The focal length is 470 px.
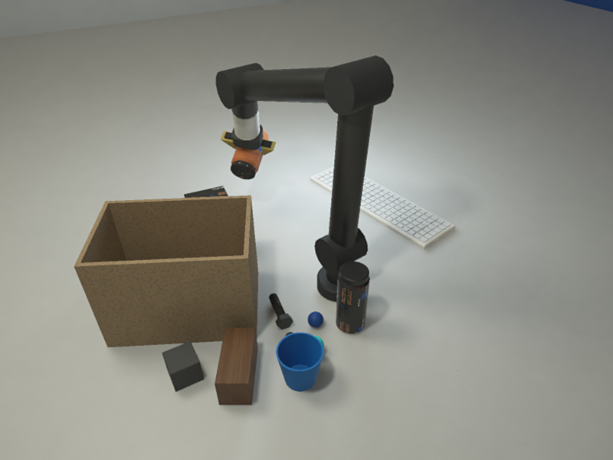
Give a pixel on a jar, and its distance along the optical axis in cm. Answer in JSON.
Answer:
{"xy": [352, 297], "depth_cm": 90.0}

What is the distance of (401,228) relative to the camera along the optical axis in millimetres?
1224

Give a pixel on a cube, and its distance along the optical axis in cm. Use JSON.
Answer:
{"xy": [183, 366], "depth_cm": 84.8}

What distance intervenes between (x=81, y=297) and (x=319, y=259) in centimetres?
54.4

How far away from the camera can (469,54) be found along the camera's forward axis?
238.3cm

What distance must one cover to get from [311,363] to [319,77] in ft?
1.704

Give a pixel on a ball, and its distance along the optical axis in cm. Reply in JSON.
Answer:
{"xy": [315, 319], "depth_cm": 96.6}

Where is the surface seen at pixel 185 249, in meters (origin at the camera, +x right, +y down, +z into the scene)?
(-0.270, 0.044, 1.053)

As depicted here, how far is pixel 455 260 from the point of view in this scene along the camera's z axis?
1.151 metres

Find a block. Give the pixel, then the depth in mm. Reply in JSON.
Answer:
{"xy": [237, 366], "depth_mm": 833}

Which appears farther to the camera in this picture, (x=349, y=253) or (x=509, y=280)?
(x=509, y=280)

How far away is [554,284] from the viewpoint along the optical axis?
1.085m

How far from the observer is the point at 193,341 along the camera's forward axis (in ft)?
3.134

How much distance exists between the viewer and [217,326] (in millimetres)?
932

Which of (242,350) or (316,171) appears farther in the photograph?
(316,171)

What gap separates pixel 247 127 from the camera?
1.070 meters

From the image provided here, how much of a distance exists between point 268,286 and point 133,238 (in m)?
0.315

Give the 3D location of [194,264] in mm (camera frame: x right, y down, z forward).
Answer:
(-197, 60, 829)

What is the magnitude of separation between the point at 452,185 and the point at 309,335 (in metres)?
0.773

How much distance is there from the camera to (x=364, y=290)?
89.8cm

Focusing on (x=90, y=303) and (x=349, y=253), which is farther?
(x=349, y=253)
